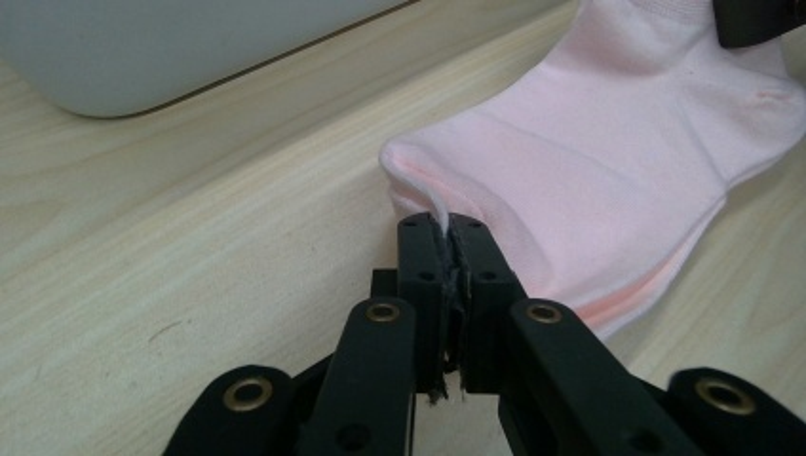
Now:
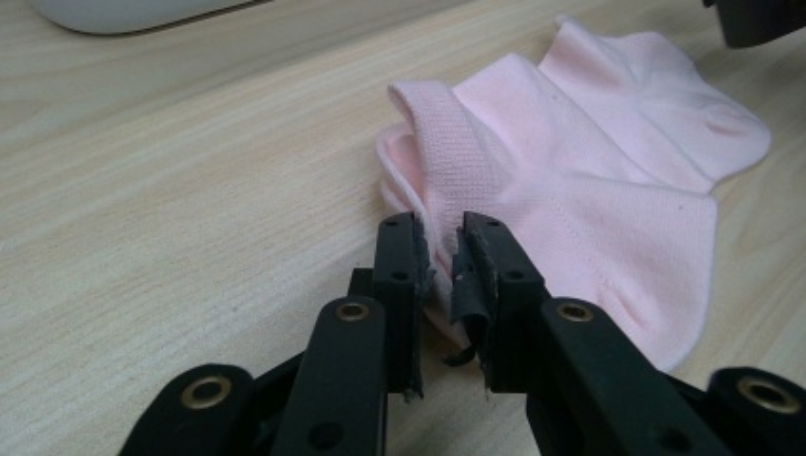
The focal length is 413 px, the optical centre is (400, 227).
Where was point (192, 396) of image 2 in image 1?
on the gripper
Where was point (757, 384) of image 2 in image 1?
on the gripper
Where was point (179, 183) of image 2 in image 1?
[199, 289]
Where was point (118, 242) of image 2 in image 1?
[146, 359]
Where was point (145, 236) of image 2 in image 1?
[170, 351]
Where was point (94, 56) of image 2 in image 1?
[105, 142]
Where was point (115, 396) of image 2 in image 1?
out of view
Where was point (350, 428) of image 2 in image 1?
on the gripper
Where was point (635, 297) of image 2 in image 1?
hidden
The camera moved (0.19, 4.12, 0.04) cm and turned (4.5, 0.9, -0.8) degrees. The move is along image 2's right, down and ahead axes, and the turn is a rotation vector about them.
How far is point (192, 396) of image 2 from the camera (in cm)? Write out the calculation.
In image 1: it moves with the camera, so can't triangulate
Depth by eye ≈ 5.6 cm
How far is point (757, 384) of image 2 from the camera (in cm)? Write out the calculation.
In image 1: it moves with the camera, so can't triangulate
Depth by eye ≈ 5.6 cm
